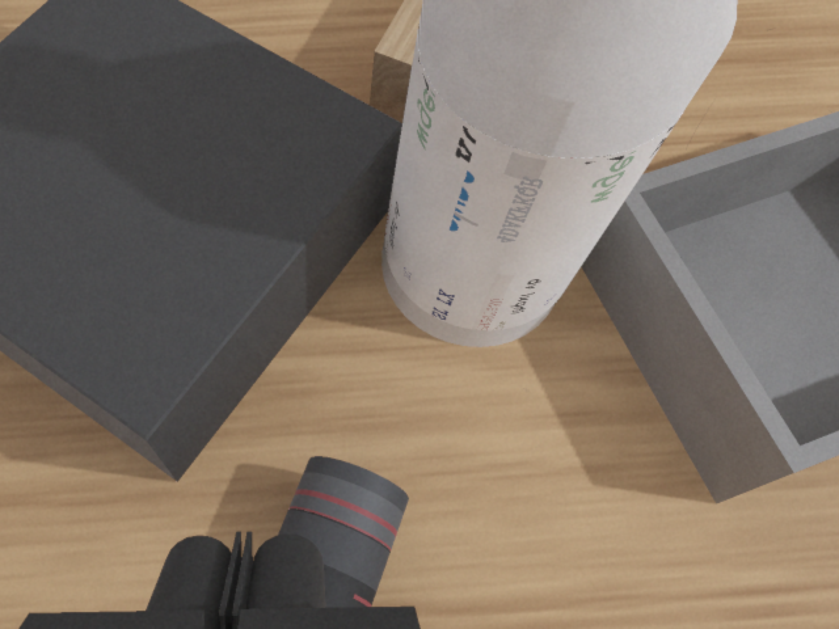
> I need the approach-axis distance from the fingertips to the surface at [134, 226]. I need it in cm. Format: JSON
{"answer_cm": 11.3}
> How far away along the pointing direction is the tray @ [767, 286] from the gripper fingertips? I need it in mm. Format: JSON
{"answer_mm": 155}
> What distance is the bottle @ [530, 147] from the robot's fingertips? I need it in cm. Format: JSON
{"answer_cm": 10.9}
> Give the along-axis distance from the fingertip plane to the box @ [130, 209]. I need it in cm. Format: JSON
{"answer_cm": 11.6}
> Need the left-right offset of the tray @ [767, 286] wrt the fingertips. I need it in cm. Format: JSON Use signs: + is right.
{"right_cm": 17.8}
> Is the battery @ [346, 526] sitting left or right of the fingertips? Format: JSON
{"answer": "right"}
